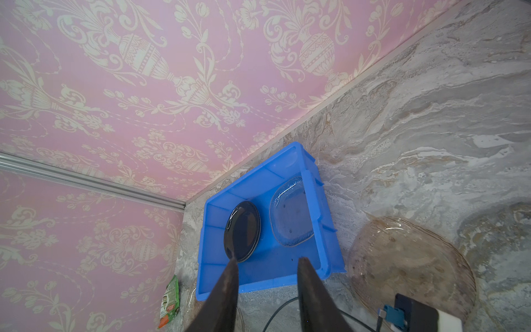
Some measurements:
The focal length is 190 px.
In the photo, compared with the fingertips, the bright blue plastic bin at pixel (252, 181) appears higher.
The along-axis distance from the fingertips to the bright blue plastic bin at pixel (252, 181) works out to 0.362 metres.
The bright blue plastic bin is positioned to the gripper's left.
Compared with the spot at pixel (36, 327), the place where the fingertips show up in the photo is higher.
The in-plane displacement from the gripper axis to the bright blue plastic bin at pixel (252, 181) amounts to 0.033 metres left and 0.181 metres down.
